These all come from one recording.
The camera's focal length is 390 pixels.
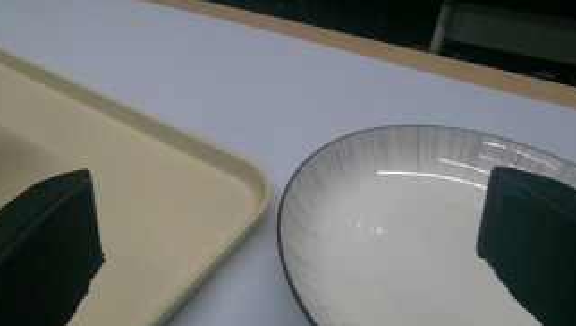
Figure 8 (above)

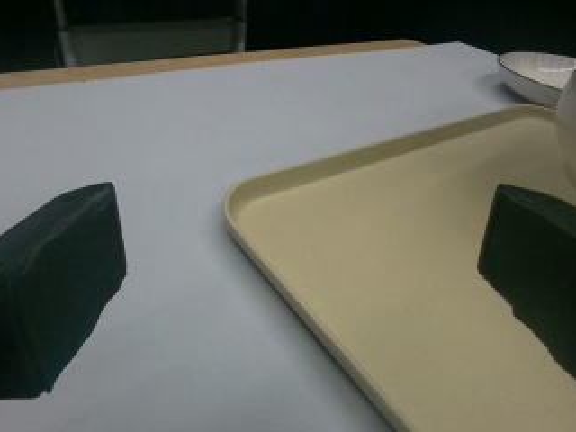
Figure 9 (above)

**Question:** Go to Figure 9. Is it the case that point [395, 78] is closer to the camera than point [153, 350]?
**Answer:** no

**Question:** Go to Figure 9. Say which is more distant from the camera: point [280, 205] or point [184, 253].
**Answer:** point [280, 205]

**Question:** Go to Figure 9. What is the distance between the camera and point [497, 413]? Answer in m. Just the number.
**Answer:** 0.153

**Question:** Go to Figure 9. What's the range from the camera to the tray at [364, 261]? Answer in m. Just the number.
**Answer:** 0.211

